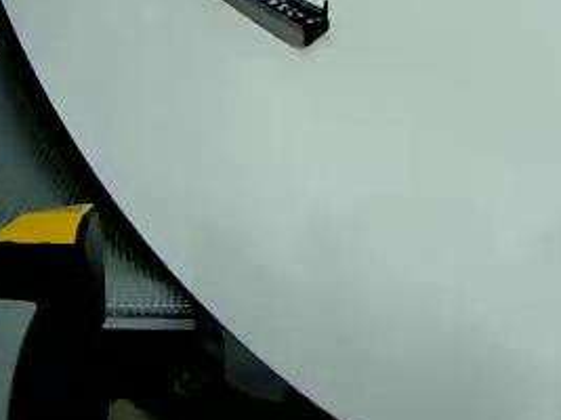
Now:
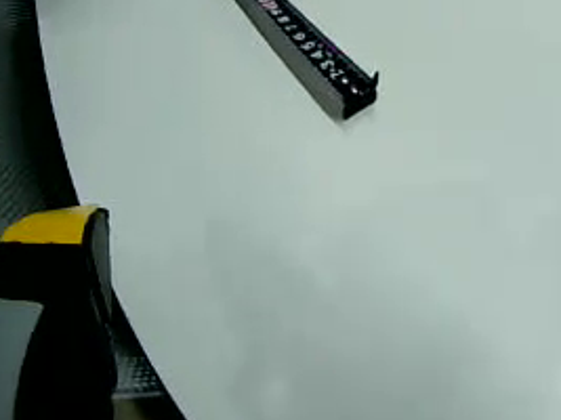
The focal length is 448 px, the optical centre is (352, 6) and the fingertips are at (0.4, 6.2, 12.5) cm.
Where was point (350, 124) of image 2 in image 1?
[310, 49]
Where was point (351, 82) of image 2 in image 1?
[306, 15]
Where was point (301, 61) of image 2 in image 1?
[259, 10]
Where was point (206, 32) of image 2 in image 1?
[172, 7]
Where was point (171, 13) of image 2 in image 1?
out of view
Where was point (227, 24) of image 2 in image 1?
out of view
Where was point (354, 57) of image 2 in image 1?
out of view
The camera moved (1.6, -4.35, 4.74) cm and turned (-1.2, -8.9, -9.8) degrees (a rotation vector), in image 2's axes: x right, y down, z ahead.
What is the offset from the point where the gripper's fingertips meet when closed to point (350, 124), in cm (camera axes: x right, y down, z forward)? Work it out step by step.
Match in image 1: (310, 49)
Lens distortion: small
Without the rotation = (310, 49) rotated by (1.2, 8.9, 9.8) degrees = (374, 38)
Shift in y = 38 − 124 = -86 px
Pixels from centre = 38 − 6 = 32 px
Depth = (focal length × move down − pixels from centre × move ahead) ÷ shift = (448 × (-4.35) − 32 × 4.74) ÷ (-86) = (-1948.8 − 151.68) ÷ (-86) = -2100.48 ÷ (-86) = 24.4 cm
Right of the camera ≈ -0.1 cm
Down from the camera ≈ 6.6 cm
Offset = (right, down, depth) − fingertips = (-0.1, 6.6, 24.4) − (0.4, 6.2, 12.5) = (-0.5, 0.4, 11.9) cm
If I closed now, would that point be between the fingertips? no
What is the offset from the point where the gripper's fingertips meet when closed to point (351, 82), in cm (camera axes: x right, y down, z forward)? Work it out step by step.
Match in image 1: (306, 15)
Lens distortion: small
Without the rotation = (306, 15) rotated by (1.2, 8.9, 9.8) degrees = (375, 4)
Shift in y = 4 − 82 = -78 px
Pixels from centre = 4 − 6 = -2 px
Depth = (focal length × move down − pixels from centre × move ahead) ÷ shift = (448 × (-4.35) − (-2) × 4.74) ÷ (-78) = (-1948.8 − (-9.48)) ÷ (-78) = -1939.32 ÷ (-78) = 24.9 cm
Right of the camera = (x − centre x) × depth ÷ focal length = (351 − 352) × 24.9 ÷ 448 = -0.1 cm
Down from the camera = (y − centre y) × depth ÷ focal length = (82 − 6) × 24.9 ÷ 448 = 4.2 cm
Offset = (right, down, depth) − fingertips = (-0.1, 4.2, 24.9) − (0.4, 6.2, 12.5) = (-0.5, -2.0, 12.4) cm
If I closed now, would that point be between the fingertips? no
